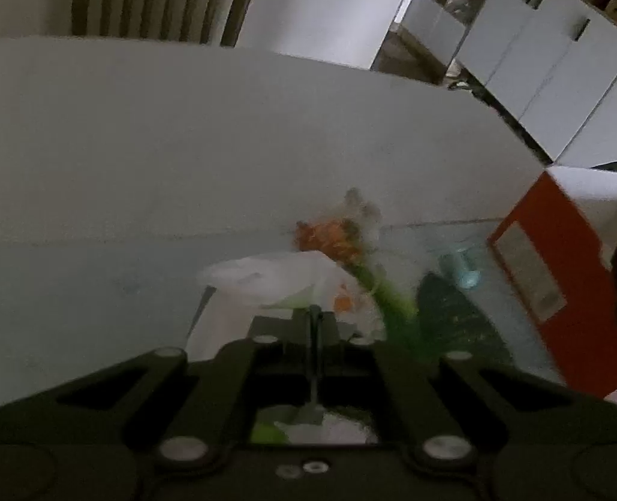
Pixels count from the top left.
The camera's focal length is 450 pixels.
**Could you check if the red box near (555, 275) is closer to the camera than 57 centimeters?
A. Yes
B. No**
A

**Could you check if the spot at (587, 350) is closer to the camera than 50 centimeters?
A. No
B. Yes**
B

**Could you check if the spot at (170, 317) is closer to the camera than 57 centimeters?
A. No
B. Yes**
B

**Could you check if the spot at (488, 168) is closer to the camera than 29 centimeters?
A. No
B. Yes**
A

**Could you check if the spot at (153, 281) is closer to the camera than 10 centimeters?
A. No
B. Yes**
A

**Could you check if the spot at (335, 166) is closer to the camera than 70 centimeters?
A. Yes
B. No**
A

